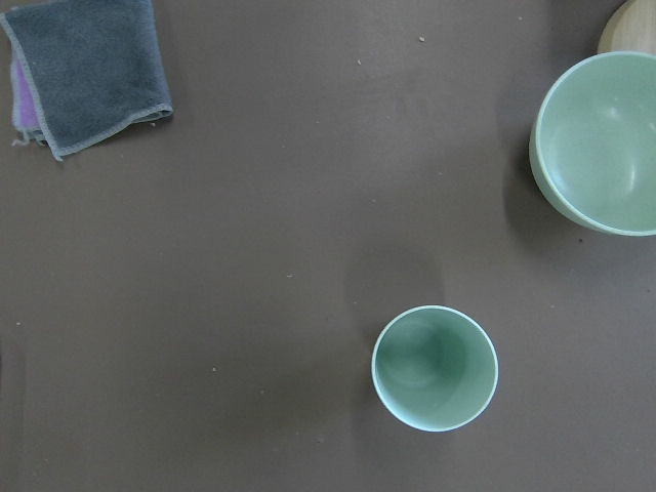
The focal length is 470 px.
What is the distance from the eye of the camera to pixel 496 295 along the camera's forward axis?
0.378 m

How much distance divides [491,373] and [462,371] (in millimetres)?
43

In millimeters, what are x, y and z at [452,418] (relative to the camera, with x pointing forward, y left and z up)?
(298, -77, -110)

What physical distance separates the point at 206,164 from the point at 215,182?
0.058 feet

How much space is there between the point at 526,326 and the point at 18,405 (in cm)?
40.8

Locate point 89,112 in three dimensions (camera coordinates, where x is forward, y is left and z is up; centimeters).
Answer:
(39.2, 19.8, 10.9)

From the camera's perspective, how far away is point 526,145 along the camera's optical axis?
0.391 metres

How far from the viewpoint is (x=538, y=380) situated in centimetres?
37.1

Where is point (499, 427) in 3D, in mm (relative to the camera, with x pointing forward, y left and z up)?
(367, -132, -142)

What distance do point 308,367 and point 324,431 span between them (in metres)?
0.050

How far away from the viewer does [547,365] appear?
0.372m

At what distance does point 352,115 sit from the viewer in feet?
1.303

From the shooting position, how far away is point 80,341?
38.0cm

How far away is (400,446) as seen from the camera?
36.7 centimetres

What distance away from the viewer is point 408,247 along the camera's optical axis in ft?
1.259

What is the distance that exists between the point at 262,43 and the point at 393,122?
0.429 ft

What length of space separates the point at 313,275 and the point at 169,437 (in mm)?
169

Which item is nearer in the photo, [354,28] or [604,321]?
[604,321]

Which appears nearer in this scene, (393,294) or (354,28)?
(393,294)

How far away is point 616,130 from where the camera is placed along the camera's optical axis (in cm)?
37.6
